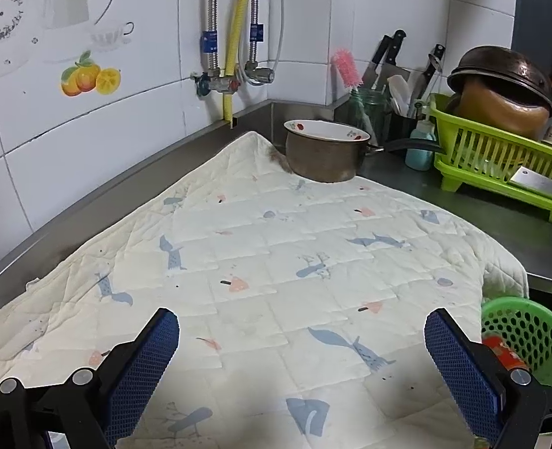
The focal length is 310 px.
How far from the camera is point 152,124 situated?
457 millimetres

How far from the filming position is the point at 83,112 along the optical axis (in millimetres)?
331

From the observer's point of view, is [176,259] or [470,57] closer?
[176,259]

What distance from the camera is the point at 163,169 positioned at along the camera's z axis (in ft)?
1.56

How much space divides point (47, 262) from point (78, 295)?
0.06m

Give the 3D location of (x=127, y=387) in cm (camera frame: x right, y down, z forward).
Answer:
(-4.4, 4.7, 7.3)

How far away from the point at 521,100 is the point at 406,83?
0.40 metres

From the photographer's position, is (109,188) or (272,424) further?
(109,188)

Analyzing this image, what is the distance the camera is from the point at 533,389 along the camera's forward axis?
0.05 m

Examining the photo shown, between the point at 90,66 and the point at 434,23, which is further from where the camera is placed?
the point at 434,23

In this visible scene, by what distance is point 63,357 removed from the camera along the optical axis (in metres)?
0.28

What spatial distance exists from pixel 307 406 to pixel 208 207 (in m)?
0.38

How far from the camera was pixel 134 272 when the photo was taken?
15.93 inches

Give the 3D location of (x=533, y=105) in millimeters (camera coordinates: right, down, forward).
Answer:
(515, -245, 424)

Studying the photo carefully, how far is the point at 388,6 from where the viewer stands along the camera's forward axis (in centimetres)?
68.0

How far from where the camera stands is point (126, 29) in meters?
0.34

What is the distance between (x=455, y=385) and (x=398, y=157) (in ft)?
2.53

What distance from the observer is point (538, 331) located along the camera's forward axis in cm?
39.9

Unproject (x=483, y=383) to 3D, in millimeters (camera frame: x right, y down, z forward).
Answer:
(55, 44, 61)

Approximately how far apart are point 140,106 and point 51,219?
8.55 inches

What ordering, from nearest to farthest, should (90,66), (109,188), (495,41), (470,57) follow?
(90,66) < (109,188) < (470,57) < (495,41)

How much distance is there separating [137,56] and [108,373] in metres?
0.45

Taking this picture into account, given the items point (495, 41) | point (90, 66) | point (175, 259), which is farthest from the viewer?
point (495, 41)
